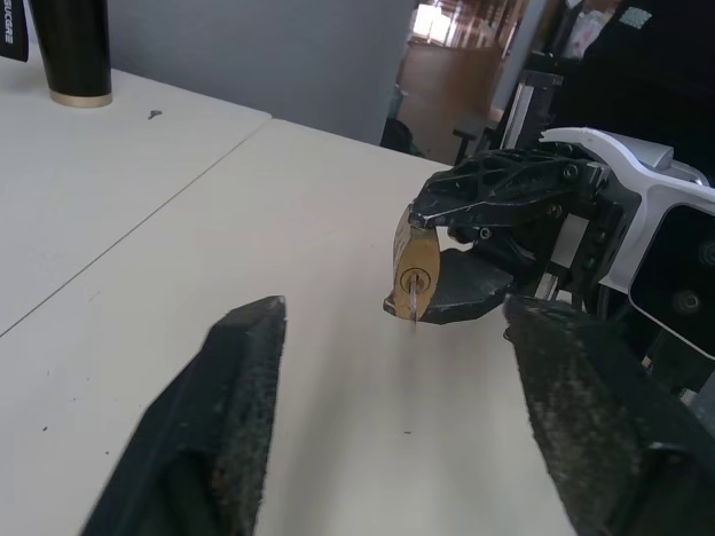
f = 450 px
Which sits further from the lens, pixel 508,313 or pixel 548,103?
pixel 548,103
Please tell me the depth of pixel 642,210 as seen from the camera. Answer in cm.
around 15.6cm
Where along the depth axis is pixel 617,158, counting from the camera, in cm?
around 16.7cm
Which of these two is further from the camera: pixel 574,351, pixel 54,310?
pixel 54,310
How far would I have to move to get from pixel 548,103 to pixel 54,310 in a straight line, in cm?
around 28.9cm
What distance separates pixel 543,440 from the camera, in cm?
around 8.0cm
